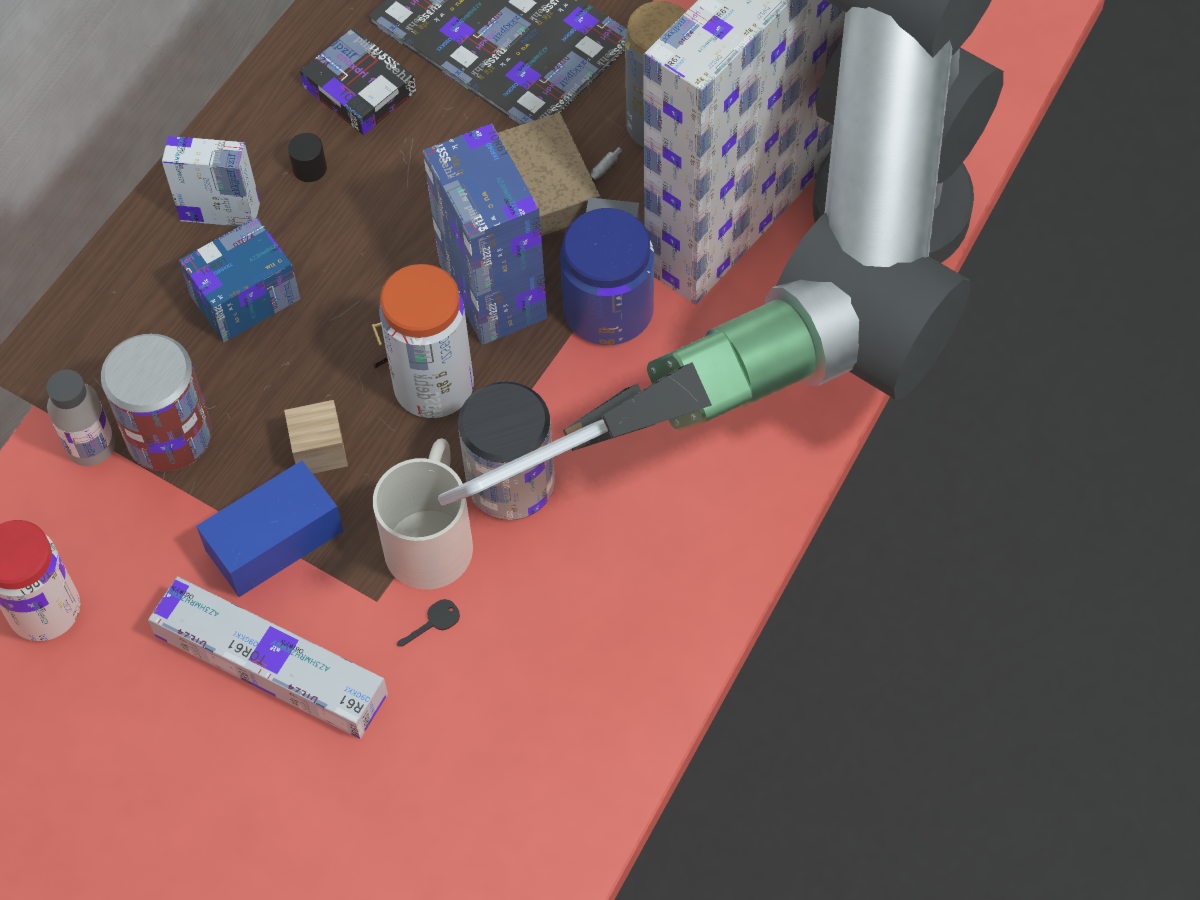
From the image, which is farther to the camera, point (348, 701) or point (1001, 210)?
point (1001, 210)

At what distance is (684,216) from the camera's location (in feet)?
6.470

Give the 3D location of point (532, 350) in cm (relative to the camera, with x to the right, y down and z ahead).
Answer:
(-5.8, -8.6, 205.8)

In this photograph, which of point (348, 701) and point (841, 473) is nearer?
point (348, 701)

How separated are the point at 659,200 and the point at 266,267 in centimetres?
34.4

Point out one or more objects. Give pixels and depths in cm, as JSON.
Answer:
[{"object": "block", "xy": [316, 436], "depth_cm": 197.4}]

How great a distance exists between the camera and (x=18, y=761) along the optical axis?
1.887 metres

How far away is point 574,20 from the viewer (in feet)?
7.276

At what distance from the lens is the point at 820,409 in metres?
2.025

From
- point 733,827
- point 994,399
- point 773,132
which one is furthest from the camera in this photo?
point 994,399

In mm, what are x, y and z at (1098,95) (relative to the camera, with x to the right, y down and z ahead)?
(702, -499, 3346)

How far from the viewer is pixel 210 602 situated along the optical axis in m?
1.912

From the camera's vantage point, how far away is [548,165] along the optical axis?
2112 mm

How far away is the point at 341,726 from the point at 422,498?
0.203 metres

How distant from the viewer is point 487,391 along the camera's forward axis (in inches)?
75.29

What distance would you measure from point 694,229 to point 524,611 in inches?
13.67

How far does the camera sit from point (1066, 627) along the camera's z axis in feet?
9.702

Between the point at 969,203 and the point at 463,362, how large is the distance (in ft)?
1.550
